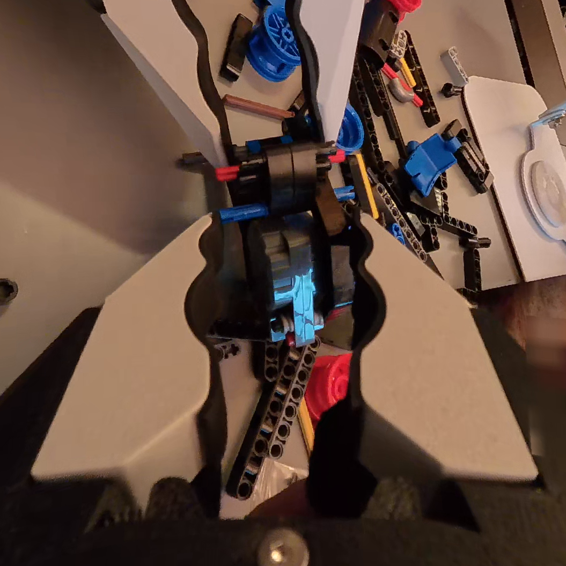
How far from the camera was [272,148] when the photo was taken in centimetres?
13.1

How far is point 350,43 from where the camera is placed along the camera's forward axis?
0.128 metres

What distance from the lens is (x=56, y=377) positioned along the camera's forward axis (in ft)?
0.254

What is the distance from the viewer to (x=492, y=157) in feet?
1.138

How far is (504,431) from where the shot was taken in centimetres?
6.9

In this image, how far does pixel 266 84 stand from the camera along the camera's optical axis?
0.222m

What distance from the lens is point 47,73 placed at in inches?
6.23

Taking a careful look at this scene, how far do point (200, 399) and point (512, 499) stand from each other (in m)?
0.048

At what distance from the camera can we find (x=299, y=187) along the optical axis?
13.7 centimetres

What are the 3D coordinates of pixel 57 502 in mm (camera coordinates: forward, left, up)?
(60, 30, -29)

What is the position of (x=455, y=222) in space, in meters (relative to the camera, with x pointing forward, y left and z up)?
(0.287, -0.117, 0.042)

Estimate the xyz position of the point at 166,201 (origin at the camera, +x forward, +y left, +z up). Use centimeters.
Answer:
(17.7, 4.8, 3.4)

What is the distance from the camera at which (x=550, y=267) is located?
1.201ft

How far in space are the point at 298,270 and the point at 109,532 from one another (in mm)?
105
